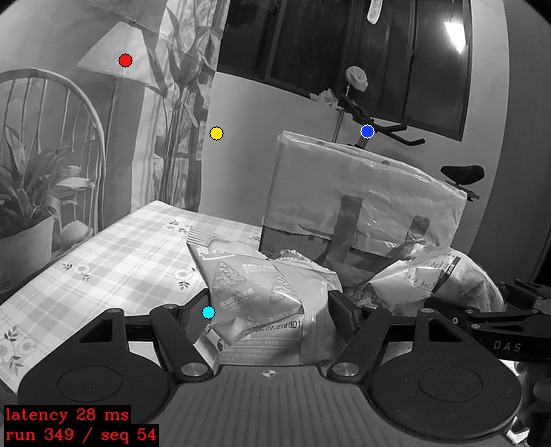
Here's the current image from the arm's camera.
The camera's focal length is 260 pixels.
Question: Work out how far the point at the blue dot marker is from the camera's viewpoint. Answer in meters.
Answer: 1.32

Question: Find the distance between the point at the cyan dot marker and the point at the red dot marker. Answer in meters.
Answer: 0.53

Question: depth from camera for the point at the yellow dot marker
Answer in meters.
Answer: 1.18

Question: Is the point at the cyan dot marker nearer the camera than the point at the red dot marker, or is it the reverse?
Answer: point at the cyan dot marker

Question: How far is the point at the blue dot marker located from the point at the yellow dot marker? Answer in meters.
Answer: 0.84

